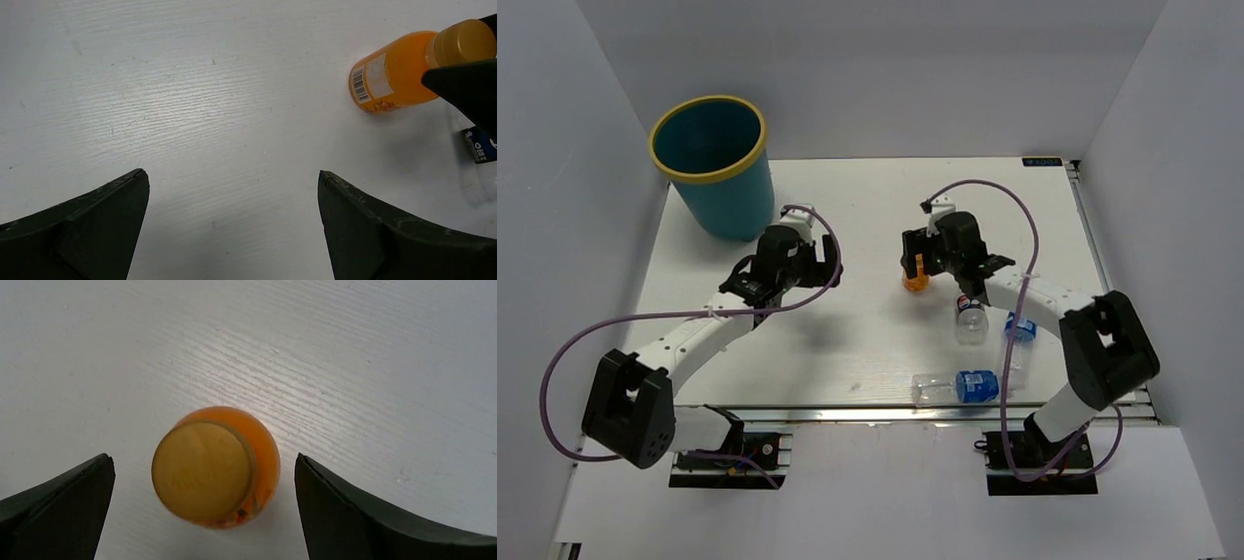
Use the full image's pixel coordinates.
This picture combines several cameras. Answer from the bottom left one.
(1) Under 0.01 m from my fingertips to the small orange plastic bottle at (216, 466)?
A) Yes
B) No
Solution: B
